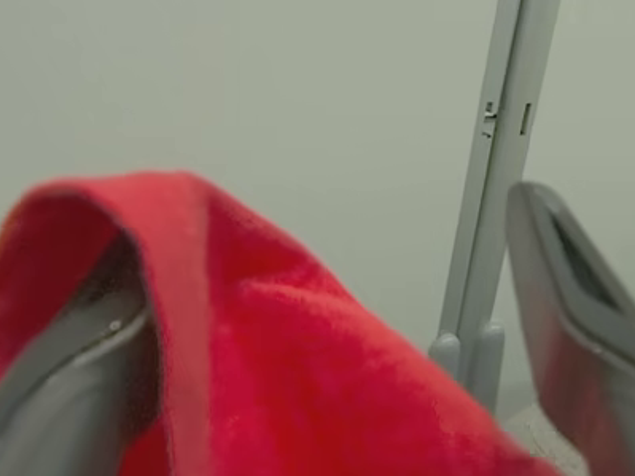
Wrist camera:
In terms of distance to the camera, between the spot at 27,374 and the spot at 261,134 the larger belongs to the spot at 261,134.
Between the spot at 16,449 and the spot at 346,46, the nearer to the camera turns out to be the spot at 16,449.
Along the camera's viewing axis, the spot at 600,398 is 8 cm out.
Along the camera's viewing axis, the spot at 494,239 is 84 cm out.
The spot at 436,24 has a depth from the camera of 70 cm.
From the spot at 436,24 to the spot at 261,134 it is 20 cm.
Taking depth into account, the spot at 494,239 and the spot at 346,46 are 30 cm apart.
